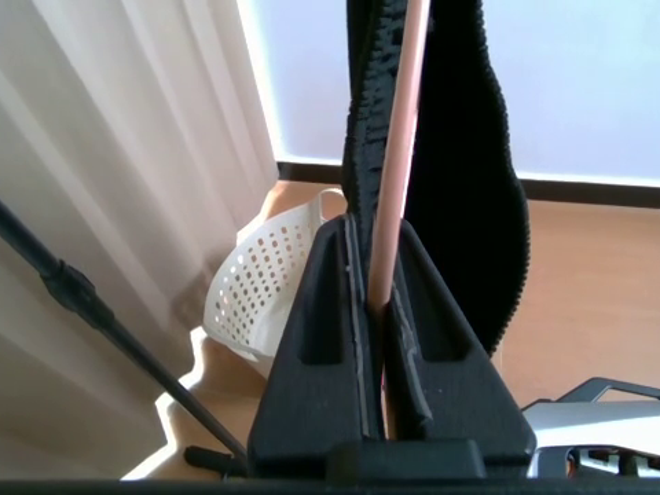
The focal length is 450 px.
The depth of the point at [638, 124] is 47.3 in.
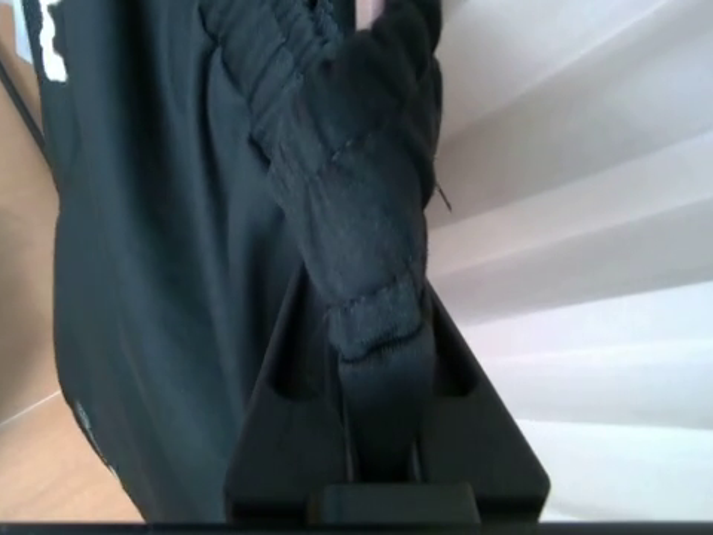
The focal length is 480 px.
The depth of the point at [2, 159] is 35.8 in.
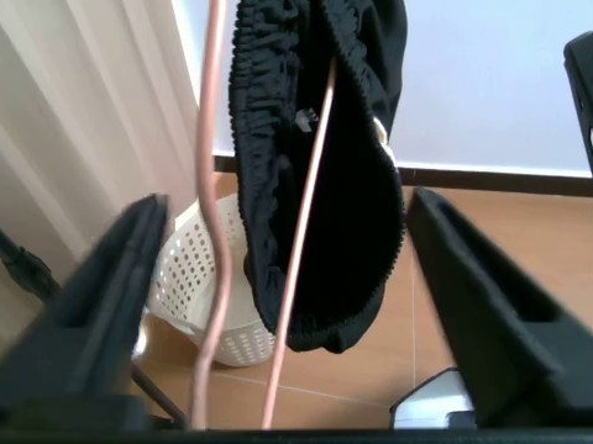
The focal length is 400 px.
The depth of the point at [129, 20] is 38.6 in.
